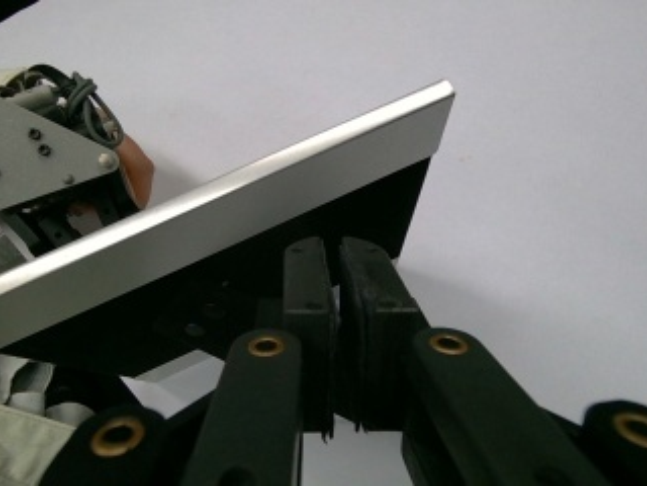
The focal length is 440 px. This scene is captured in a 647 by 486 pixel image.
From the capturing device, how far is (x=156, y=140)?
37.0 cm

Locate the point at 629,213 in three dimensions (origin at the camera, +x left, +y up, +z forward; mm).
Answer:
(-182, 17, 272)

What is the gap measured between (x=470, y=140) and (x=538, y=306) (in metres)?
0.13

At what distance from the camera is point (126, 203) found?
0.756ft

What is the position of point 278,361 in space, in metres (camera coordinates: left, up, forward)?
(0.007, -0.018, 0.066)

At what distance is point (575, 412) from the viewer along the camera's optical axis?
22.0 centimetres

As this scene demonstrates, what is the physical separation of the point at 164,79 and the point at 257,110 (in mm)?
115

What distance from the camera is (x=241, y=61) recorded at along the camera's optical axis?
1.351 ft

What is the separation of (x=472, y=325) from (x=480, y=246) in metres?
0.05

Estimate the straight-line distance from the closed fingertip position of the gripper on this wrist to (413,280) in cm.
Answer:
16.5

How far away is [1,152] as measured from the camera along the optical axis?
0.16m

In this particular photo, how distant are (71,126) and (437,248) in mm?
211

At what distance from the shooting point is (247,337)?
7.2cm

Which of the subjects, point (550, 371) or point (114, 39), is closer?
point (550, 371)

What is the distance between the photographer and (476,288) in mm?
260

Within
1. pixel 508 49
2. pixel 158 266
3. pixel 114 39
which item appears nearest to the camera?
pixel 158 266

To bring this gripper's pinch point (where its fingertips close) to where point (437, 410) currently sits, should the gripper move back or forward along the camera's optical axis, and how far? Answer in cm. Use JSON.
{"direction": "back", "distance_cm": 5.2}

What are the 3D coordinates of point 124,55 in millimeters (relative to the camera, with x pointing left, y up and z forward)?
(210, 197, 447)

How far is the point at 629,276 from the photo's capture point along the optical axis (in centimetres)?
25.2

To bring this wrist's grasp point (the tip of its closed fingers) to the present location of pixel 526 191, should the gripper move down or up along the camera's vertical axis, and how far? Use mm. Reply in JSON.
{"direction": "up", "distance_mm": 40}

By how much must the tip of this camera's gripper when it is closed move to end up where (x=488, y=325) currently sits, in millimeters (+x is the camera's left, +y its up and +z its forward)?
(-89, -39, 135)

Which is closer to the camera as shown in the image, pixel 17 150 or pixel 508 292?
pixel 17 150

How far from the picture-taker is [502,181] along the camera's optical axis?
0.974 feet

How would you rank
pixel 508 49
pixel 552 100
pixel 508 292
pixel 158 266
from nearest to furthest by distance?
pixel 158 266, pixel 508 292, pixel 552 100, pixel 508 49

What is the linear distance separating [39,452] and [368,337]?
13.30 inches

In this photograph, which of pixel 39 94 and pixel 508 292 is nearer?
pixel 39 94

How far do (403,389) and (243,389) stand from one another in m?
0.03
